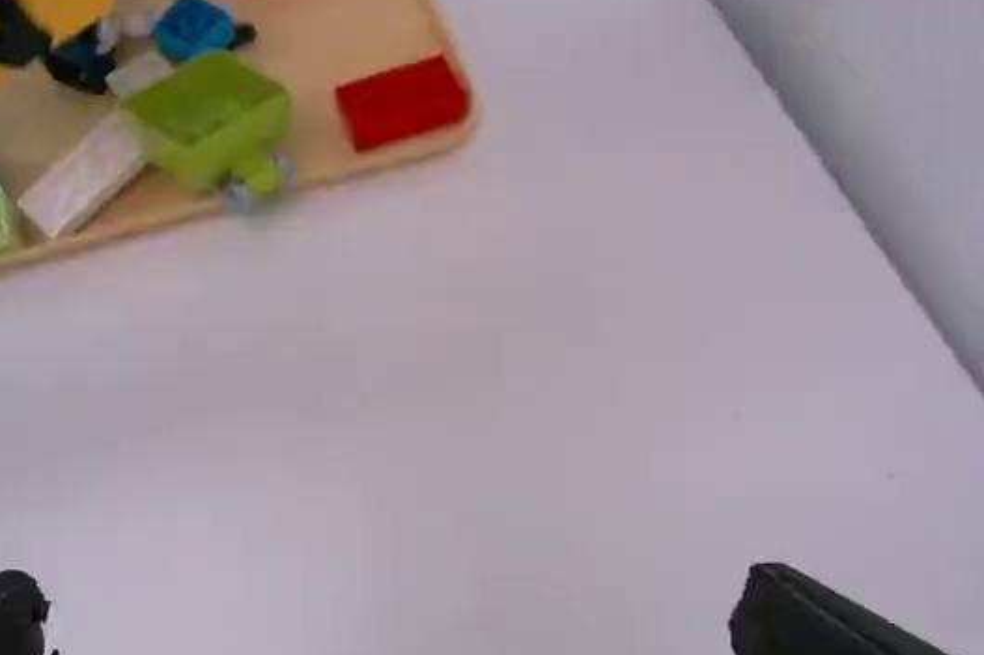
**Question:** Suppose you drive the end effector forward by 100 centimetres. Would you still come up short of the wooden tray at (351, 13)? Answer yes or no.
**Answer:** No

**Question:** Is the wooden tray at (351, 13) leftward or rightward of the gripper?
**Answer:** Left

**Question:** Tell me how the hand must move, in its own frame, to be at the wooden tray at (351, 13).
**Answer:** Left 2.5 centimetres, up 5.8 centimetres, forward 41.5 centimetres

